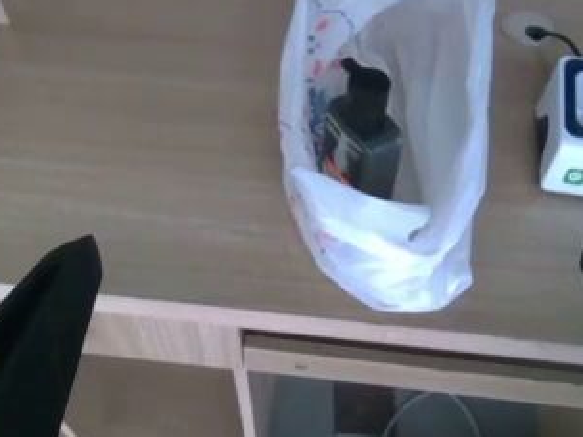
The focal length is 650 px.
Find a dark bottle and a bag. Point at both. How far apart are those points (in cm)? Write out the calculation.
Dark bottle: pixel (359, 161), depth ≈ 48.6 cm
Bag: pixel (392, 10), depth ≈ 62.9 cm
Gap in the image plane ≈ 18.5 cm
Depth gap = 62.9 - 48.6 = 14.3 cm
Total distance = √(gap in the image plane² + depth gap²) = √(18.5² + 14.3²) = 23.4 cm
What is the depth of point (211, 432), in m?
1.076
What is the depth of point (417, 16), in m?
0.622
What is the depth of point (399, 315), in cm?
49.9
